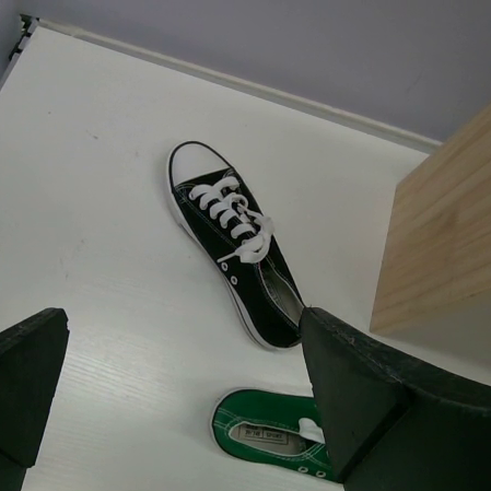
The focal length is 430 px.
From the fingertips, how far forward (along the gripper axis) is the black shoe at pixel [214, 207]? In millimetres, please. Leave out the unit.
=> 234
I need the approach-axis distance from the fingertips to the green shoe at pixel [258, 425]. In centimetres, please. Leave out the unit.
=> 4.4
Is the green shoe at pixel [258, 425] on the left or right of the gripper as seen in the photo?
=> right
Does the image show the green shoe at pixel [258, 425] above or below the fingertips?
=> below
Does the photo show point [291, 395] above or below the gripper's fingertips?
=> below
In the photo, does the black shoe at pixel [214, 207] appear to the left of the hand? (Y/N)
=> N
